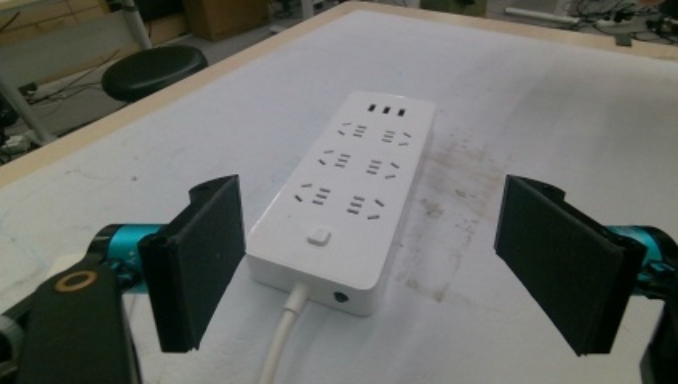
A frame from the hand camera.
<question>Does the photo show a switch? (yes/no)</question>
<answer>yes</answer>
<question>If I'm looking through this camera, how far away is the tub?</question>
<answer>No tub in view, so I can't say.</answer>
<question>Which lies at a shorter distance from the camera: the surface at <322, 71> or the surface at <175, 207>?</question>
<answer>the surface at <175, 207></answer>
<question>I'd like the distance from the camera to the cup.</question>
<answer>I can't see the cup here.</answer>
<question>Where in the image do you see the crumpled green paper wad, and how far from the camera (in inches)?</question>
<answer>This image doesn't seem to have a crumpled green paper wad in it.</answer>
